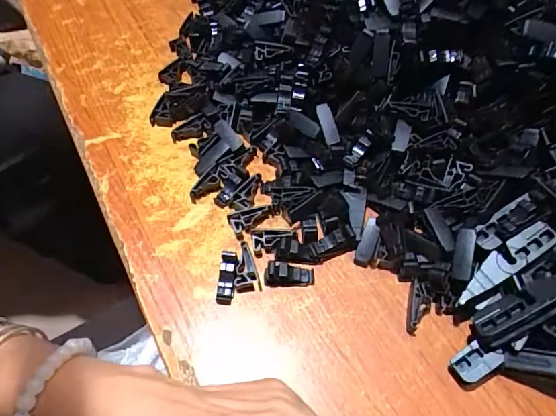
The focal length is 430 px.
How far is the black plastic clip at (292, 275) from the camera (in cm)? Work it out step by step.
Edge pixels: (263, 274), (314, 274)
True size ≈ 3.1 cm
Size in pixels = 314 - 263 = 51 px
Distance = focal length * true size / size in pixels = 430 * 3.1 / 51 = 26.1 cm
